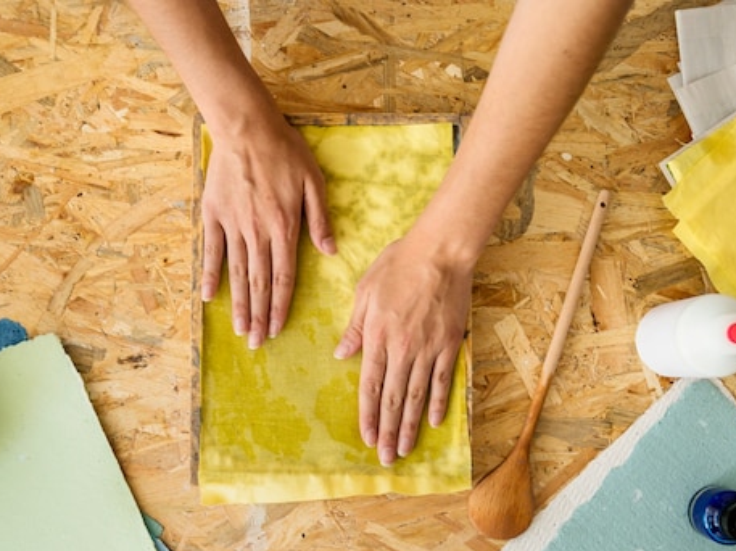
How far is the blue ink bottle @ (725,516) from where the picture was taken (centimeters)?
around 74.0 centimeters
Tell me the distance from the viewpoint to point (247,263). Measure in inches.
around 29.6 inches
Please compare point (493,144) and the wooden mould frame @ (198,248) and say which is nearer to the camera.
point (493,144)
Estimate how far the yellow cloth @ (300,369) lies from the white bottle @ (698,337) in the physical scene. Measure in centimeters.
around 29.8 centimeters
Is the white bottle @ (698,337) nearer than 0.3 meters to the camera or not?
no
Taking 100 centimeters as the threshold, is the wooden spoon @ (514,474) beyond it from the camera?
no
